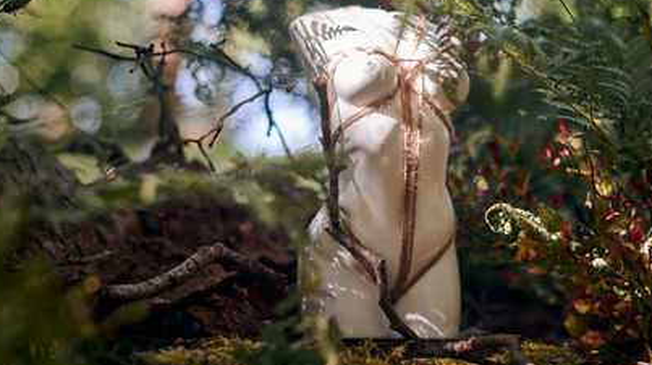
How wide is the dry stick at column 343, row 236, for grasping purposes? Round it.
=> 1 centimetre
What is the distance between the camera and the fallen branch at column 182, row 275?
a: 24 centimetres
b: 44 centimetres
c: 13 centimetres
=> b
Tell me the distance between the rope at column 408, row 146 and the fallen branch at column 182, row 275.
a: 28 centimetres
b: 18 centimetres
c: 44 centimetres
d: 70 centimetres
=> b
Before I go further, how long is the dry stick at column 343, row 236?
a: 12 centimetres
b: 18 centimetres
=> b
